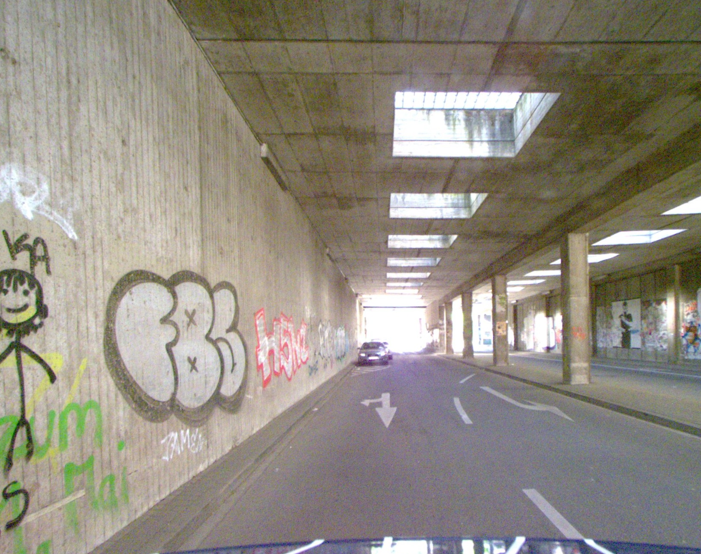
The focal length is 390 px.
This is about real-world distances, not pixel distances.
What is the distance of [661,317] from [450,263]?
10786 millimetres

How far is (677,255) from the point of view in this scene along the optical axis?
16328mm

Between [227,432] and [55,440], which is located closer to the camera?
[55,440]

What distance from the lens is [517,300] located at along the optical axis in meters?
37.3

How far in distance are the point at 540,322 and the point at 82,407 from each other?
34.6 meters

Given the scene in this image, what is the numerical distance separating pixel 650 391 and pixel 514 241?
6.17m

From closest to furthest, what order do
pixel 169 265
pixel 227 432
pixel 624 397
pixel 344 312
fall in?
pixel 169 265 → pixel 227 432 → pixel 624 397 → pixel 344 312

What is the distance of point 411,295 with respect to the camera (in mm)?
31158

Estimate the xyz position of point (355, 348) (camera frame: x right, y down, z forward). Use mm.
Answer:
(409, 5087, 27138)

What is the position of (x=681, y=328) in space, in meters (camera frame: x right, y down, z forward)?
(14.92, 2.25, 16.06)

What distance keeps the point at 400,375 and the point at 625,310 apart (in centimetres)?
1396

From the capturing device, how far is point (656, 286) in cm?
1796

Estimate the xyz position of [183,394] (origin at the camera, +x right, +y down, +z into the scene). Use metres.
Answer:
(-1.74, 1.25, 4.15)

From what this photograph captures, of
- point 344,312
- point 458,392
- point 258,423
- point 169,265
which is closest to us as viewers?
point 169,265

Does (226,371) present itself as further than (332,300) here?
No

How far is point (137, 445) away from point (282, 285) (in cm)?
534

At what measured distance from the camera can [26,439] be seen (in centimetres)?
240

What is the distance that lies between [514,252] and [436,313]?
2303 cm

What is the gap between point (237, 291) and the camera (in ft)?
19.5

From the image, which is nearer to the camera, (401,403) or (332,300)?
(401,403)

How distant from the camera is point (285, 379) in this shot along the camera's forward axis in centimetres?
825

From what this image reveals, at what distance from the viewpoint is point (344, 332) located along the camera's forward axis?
20483 mm

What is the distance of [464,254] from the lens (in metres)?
15.6
